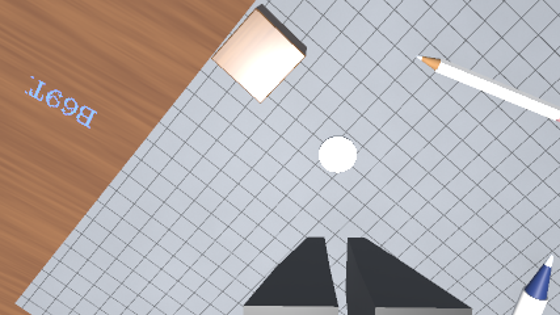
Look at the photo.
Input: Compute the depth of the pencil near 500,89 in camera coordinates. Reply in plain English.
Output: I'd say 25.3 cm.
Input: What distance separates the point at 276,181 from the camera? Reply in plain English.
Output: Roughly 28.5 cm.
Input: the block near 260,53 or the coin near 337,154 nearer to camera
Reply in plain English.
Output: Looks like the block.
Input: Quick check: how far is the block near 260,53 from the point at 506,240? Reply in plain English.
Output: That's roughly 18.0 cm.
